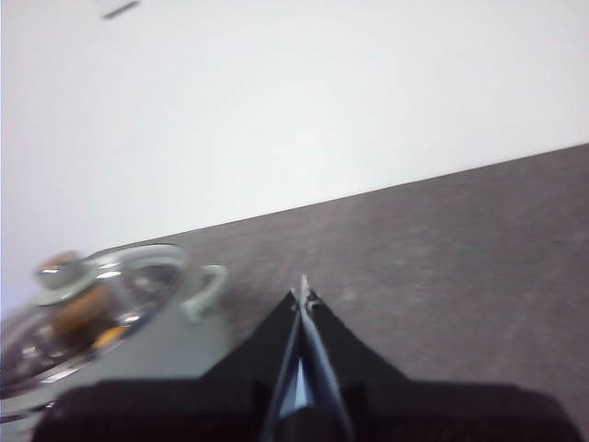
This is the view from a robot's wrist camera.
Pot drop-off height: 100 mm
[request] hey which is further back, the point at (101, 322) or the surface at (46, 211)
[reply] The surface at (46, 211), by depth.
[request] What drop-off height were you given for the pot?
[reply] 100 mm
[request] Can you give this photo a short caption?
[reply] Gripper near a lidded pot
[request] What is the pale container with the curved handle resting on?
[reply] It is resting on a dark, greyish-brown surface.
[request] Tell me the distance from the camera to the surface at (437, 164). Answer in mm.
[reply] It's roughly 756 millimeters from the lens.
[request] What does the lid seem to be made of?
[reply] The lid seems to be made of clear glass or shiny metal.
